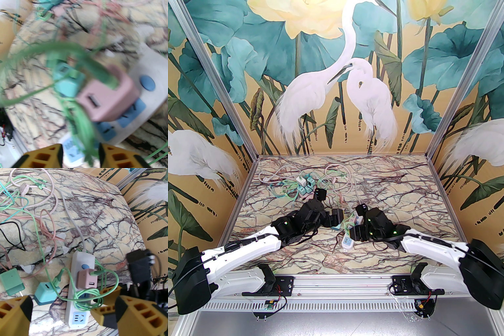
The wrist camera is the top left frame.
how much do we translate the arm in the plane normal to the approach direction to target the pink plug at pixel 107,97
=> right 14 millimetres / up 45 millimetres
